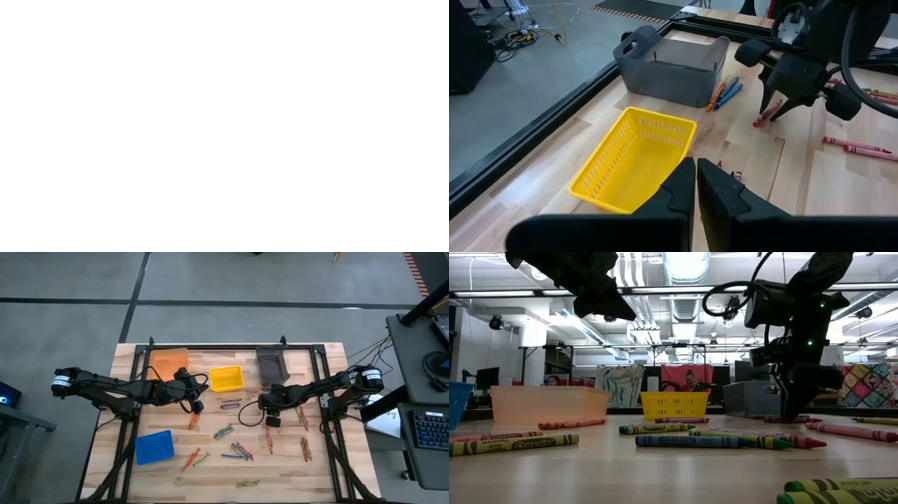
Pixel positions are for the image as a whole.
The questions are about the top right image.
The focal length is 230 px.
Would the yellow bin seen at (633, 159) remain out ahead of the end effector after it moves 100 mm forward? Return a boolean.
True
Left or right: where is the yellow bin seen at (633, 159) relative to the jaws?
Left.
